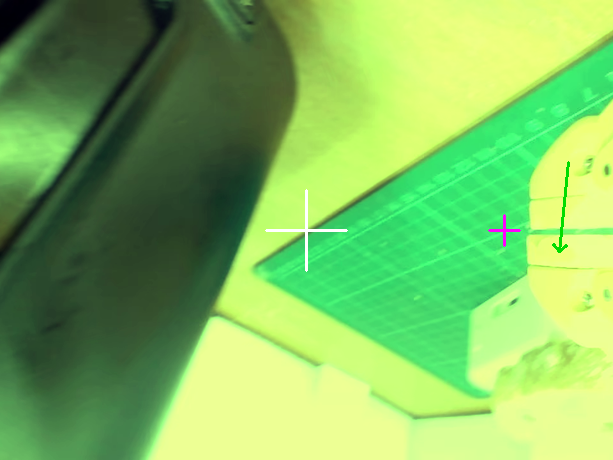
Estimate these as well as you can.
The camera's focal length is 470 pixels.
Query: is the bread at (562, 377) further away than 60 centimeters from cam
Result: No
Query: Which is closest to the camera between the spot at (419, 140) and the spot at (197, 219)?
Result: spot at (197, 219)
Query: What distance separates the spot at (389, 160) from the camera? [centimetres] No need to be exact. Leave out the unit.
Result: 31
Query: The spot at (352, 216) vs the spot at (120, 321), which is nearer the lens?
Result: spot at (120, 321)
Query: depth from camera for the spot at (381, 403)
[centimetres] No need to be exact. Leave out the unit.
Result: 65
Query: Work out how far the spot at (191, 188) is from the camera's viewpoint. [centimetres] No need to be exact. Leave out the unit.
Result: 15
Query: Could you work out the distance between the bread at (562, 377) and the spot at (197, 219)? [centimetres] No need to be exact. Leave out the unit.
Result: 25
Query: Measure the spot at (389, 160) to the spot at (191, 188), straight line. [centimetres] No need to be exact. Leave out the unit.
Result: 19
